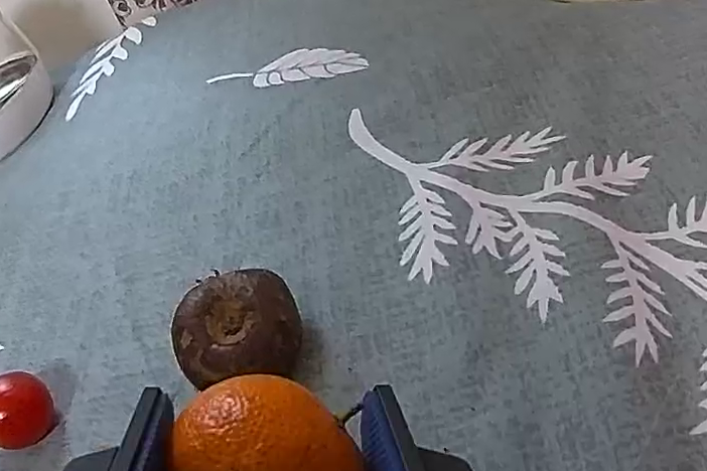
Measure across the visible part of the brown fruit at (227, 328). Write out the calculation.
Real span ≈ 4.1 cm
Endpoints: (171, 336), (301, 318)
Span in the image = √((301 - 171)² + (336 - 318)²) = 131 px
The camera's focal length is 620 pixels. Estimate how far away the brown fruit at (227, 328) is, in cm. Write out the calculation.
Distance = focal length · real span / span in the image = 620 · 4.1 / 131 = 19.4 cm
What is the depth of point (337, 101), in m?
0.289
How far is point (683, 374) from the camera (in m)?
0.131
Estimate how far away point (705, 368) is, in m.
0.128
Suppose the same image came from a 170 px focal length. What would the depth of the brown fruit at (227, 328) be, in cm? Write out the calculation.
Distance = focal length · real span / span in the image = 170 · 4.1 / 131 = 5.3 cm
